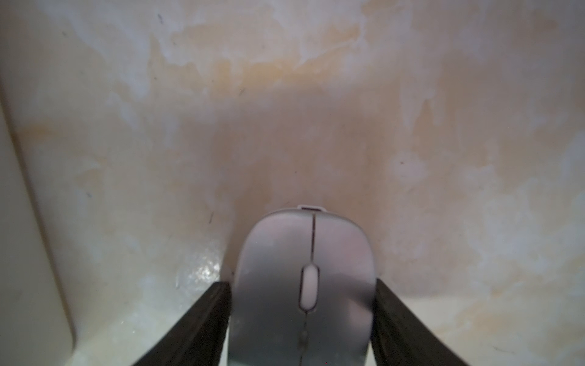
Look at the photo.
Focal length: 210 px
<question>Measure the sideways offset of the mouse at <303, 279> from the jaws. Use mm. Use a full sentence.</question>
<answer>The lateral offset of the mouse at <303, 279> from the gripper fingertips is 4 millimeters to the right.</answer>
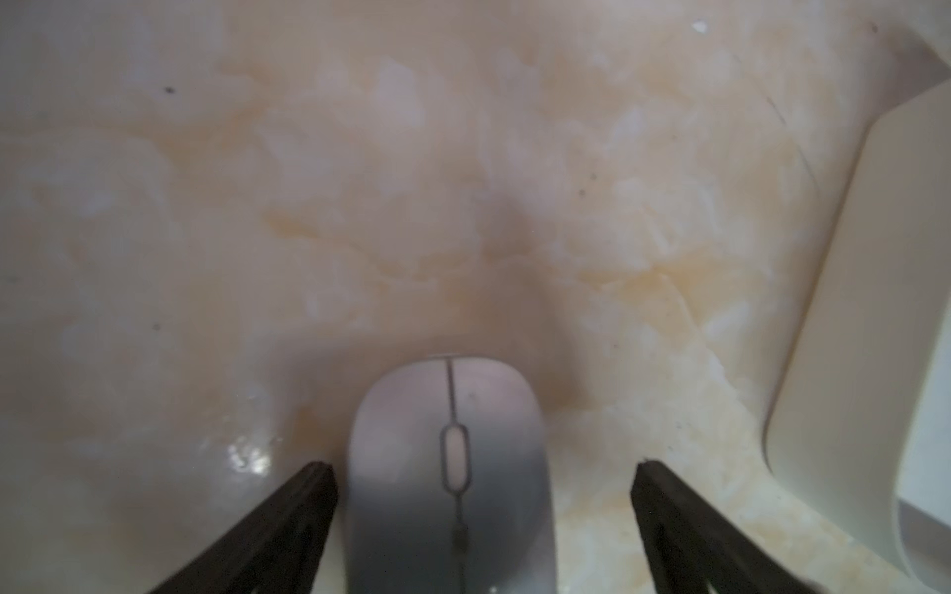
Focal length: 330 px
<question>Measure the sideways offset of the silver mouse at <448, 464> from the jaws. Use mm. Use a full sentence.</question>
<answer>The lateral offset of the silver mouse at <448, 464> from the gripper fingertips is 8 millimeters to the left.</answer>
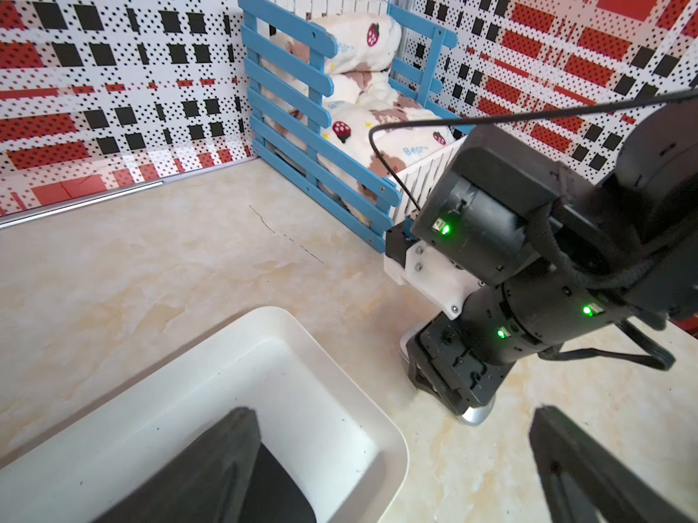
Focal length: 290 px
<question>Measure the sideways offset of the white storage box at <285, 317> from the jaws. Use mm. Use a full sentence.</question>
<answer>The lateral offset of the white storage box at <285, 317> from the gripper fingertips is 101 millimeters to the left.</answer>
